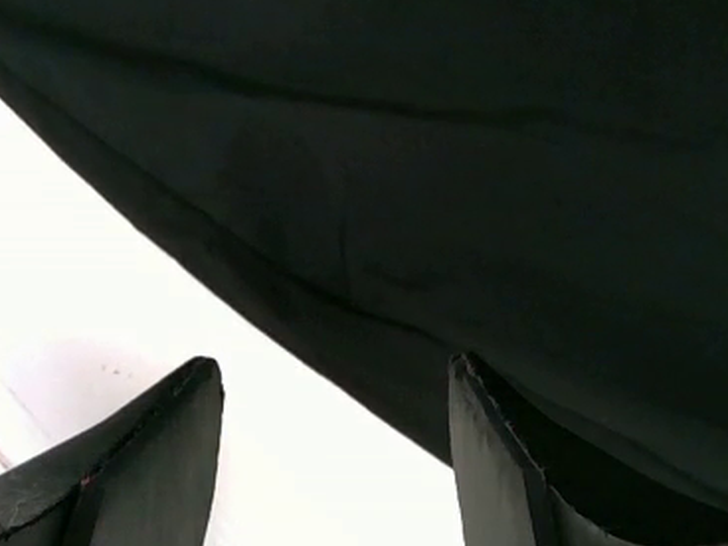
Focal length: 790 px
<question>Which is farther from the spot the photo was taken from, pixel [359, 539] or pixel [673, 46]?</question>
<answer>Pixel [359, 539].</answer>
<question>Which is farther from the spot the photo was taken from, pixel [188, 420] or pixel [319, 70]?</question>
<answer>Pixel [319, 70].</answer>
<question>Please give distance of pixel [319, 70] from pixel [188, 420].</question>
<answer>4.8 inches.</answer>
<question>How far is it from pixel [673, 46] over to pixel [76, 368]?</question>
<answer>7.6 inches.</answer>
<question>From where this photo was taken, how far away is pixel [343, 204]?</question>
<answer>8.5 inches.</answer>
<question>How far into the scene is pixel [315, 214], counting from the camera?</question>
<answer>8.6 inches.</answer>
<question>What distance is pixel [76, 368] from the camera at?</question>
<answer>9.5 inches.</answer>
